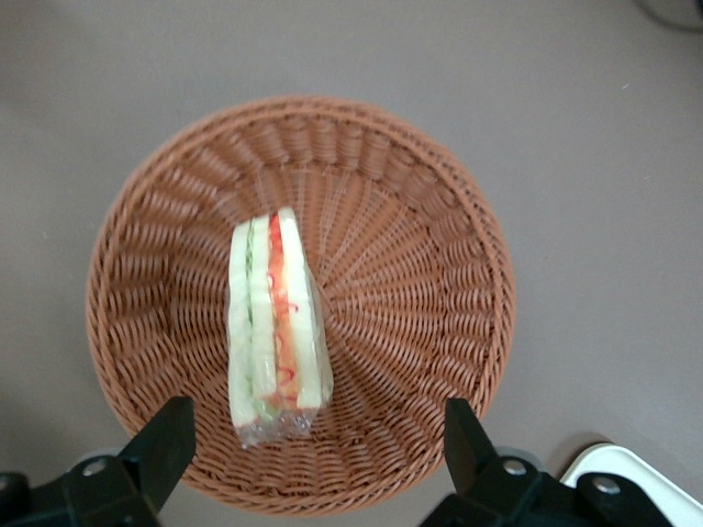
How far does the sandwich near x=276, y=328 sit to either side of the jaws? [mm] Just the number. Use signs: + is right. -29
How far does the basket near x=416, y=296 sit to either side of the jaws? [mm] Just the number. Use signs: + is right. +62
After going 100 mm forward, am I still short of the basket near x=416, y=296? Yes
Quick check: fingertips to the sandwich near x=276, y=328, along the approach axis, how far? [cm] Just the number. 6.8
